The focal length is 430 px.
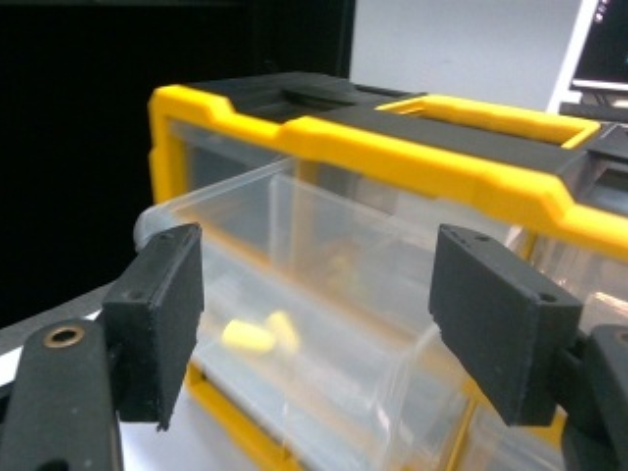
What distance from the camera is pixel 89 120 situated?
1.164m

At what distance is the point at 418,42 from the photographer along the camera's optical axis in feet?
5.107

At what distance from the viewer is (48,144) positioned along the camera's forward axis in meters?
1.113

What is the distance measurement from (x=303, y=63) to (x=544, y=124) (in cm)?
134.8

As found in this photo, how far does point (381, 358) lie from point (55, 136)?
128.3cm

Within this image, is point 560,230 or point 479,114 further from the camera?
point 479,114

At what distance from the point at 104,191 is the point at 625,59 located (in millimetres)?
1599

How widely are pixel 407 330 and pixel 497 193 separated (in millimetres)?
87

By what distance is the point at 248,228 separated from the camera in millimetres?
218

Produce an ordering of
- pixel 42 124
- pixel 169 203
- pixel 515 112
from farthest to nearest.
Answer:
pixel 42 124 → pixel 515 112 → pixel 169 203

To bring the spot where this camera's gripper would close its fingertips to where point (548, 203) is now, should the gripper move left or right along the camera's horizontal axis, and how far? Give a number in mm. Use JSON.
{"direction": "right", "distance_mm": 81}

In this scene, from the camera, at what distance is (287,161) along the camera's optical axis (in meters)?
0.225

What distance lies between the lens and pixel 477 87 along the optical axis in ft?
5.002

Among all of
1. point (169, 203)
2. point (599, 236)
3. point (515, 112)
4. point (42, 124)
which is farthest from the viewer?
point (42, 124)

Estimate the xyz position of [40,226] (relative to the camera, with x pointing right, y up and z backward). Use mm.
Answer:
(-816, 26, -1205)

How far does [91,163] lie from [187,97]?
1128mm

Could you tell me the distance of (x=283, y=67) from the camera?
1.461 metres

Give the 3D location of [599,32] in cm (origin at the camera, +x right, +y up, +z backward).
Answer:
(82.7, 59.2, -130.5)

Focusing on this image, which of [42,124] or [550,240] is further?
[42,124]

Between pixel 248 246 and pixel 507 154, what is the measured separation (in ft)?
0.425

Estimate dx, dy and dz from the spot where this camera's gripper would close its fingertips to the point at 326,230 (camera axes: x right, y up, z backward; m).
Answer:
(0.006, 0.009, -0.100)

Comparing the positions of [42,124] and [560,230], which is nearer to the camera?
[560,230]

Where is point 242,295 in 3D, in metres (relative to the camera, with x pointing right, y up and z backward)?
(-0.025, -0.020, -0.144)

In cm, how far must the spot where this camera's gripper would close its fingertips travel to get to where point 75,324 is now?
6.1

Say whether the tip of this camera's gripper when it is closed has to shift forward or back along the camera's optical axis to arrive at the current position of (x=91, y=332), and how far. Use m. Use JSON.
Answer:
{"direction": "back", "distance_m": 0.047}

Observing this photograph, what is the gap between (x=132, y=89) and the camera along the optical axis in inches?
47.62

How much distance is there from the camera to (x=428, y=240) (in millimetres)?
190
